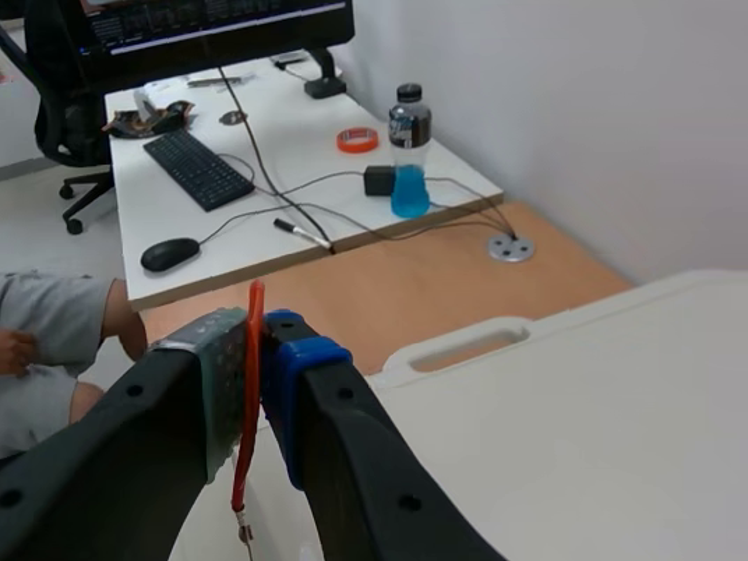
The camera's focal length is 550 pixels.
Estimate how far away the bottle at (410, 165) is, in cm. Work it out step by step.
Physical size ≈ 22.4 cm
Edge pixels: (410, 84), (410, 218)
Apparent size = 218 - 84 = 134 px
Depth = focal length · physical size / apparent size = 550 · 22.4 / 134 = 91.9 cm
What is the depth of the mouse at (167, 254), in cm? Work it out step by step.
Physical size ≈ 10.2 cm
Edge pixels: (144, 266), (196, 240)
Apparent size = √((196 - 144)² + (266 - 240)²) = 58 px
Depth = focal length · physical size / apparent size = 550 · 10.2 / 58 = 96.7 cm
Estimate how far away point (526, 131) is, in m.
0.90
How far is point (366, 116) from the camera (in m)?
1.31
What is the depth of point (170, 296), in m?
0.90
